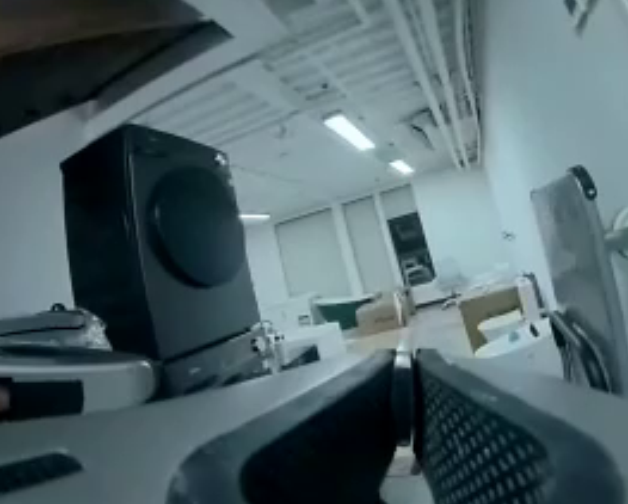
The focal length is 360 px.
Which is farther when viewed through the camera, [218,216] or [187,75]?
[187,75]

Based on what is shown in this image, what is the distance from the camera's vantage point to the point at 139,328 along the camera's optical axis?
4.002 ft

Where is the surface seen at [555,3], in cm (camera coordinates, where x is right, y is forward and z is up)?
(60.8, 65.7, 64.4)

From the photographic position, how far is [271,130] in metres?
3.19

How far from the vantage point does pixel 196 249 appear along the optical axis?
1395 mm

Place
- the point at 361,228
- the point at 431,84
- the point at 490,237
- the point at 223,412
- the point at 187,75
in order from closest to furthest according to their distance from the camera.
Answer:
the point at 223,412, the point at 187,75, the point at 431,84, the point at 490,237, the point at 361,228

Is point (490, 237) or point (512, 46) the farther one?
point (490, 237)

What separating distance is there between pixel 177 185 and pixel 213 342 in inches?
23.31

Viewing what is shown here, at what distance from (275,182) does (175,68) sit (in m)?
2.29

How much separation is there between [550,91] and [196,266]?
1.41 meters

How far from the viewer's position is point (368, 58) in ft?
8.29

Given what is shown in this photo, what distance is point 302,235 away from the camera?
16.666ft

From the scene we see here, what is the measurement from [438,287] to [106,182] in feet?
13.83

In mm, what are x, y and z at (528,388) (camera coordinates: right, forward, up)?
(50, 78, -36)

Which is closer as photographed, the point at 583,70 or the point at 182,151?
the point at 583,70

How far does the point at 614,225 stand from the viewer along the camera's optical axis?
561mm

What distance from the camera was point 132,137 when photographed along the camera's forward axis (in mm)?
1242

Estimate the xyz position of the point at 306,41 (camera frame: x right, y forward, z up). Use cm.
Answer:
(-9.2, 190.3, 120.1)

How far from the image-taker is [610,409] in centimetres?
6.0

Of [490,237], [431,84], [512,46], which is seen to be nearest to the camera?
[512,46]

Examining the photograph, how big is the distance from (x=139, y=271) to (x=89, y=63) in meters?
1.35

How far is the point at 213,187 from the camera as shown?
1.56 m

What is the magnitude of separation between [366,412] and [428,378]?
2.0cm
